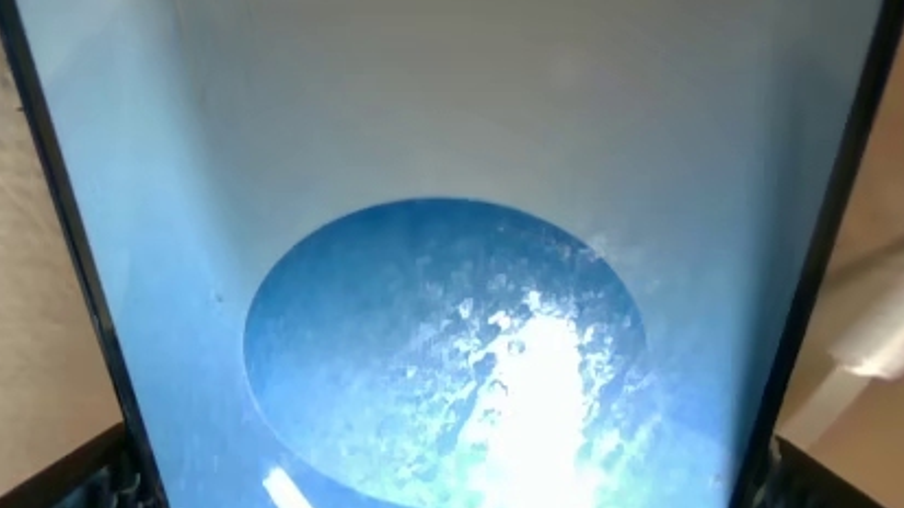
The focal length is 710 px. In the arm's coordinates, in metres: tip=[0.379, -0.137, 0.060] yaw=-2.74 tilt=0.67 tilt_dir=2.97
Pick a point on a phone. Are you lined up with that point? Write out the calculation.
Phone: at (454, 112)
Where the gripper would land, going straight down: (449, 471)
Error right in the image ≈ 0.004 m
Error up in the image ≈ 0.054 m
Image right, in the arm's axes = (cos(yaw), sin(yaw)) = (cos(-2.74), sin(-2.74)) = (-0.920, -0.391)
Image up, in the arm's axes = (-sin(yaw), cos(yaw)) = (0.391, -0.920)
Move = error right × image right + error up × image up = 0.004 × (-0.920, -0.391) + 0.054 × (0.391, -0.920) = (0.017, -0.051) m
Goal = tip + move = (0.379, -0.137) + (0.017, -0.051) = (0.396, -0.188) m
Length of the move = √(0.017² + (-0.051)²) = 0.054 m
Lined up (within 0.02 m)? 0.054 ≥ 0.02, so no
